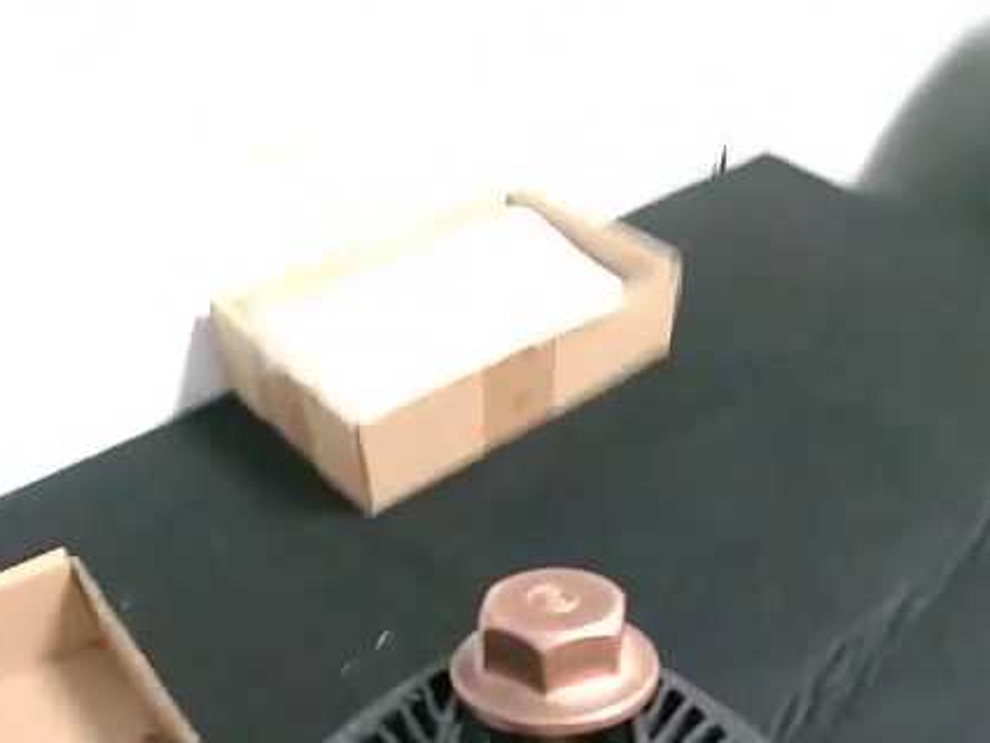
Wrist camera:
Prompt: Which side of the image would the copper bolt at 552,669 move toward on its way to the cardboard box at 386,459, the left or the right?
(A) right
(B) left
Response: (B)

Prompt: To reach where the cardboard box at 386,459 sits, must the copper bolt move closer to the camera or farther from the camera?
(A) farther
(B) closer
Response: (A)

